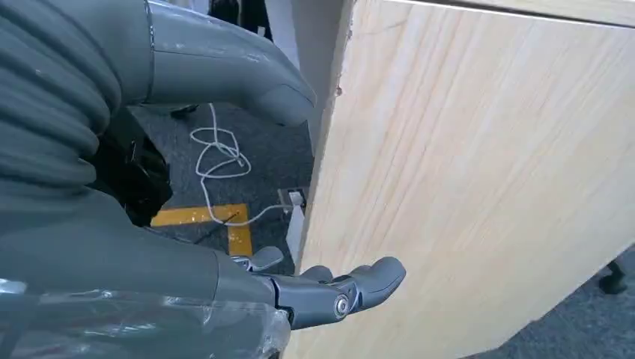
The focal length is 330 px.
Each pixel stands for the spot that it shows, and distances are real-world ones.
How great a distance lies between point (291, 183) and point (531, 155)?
92.1 cm

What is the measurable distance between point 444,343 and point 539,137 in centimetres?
52.7

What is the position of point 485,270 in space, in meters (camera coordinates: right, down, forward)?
(0.242, 0.128, 0.465)

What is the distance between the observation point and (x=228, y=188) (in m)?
1.097

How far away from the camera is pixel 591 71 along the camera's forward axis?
257mm

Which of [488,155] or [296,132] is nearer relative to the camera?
[488,155]

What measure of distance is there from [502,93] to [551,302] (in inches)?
24.30

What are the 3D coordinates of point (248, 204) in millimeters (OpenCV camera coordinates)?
(-229, 74, 1065)

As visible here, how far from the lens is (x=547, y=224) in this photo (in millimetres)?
419

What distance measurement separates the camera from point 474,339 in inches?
27.46

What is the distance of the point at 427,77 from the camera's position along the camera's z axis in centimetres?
22.0

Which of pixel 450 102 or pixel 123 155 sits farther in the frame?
pixel 123 155

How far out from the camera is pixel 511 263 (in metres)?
0.475

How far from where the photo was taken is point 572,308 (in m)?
0.952

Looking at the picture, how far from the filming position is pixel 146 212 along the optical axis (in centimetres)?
48.6

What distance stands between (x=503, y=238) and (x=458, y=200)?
0.446 feet

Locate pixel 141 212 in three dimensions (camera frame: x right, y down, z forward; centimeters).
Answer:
(-26.4, 4.6, 48.2)

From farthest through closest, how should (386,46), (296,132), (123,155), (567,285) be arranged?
1. (296,132)
2. (567,285)
3. (123,155)
4. (386,46)

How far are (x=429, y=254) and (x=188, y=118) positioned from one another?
1212 millimetres

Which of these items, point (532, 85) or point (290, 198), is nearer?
point (532, 85)

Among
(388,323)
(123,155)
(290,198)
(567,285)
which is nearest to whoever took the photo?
(123,155)

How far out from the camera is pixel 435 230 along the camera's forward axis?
35.7cm

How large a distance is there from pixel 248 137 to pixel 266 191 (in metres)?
0.318
